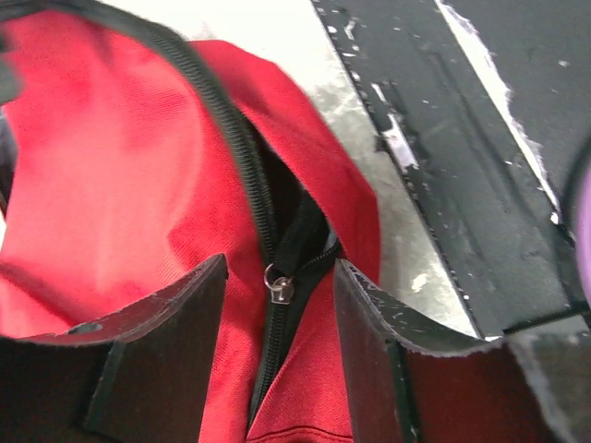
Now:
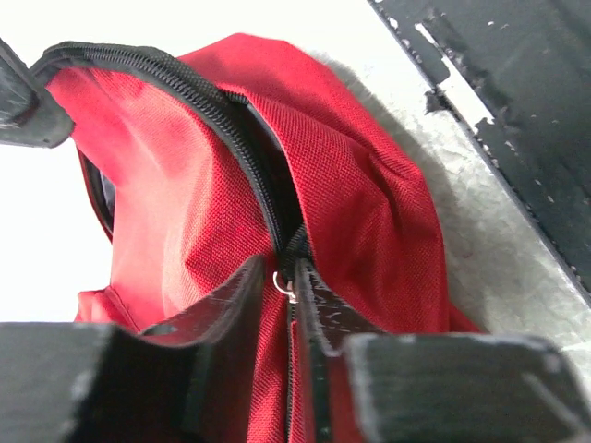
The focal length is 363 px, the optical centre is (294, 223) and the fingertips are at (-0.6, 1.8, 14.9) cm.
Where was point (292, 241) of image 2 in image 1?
[284, 239]
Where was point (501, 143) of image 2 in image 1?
[420, 183]
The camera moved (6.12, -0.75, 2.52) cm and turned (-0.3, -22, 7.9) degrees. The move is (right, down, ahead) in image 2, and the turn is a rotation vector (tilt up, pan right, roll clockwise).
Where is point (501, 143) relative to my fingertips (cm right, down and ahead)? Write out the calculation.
In image 1: (420, 183)
Lens distortion: small
With the camera's turn undone = (420, 183) rotated by (0.3, 22, -7.9) degrees = (601, 138)
Parallax in x = 601 − 501 = 100 px
Pixels from centre = 601 − 294 = 307 px
Depth = (focal length × move right − pixels from centre × move ahead) ÷ parallax = (363 × 6.12 − 307 × 2.52) ÷ 100 = (2221.56 − 773.64) ÷ 100 = 1447.92 ÷ 100 = 14.5 cm
Right of the camera ≈ 8.4 cm
Down from the camera ≈ -3.3 cm
From the fingertips = (right, down, depth) − fingertips = (8.4, -3.3, 14.5) − (-0.6, 1.8, 14.9) = (9.0, -5.1, -0.4) cm
Between the fingers? no
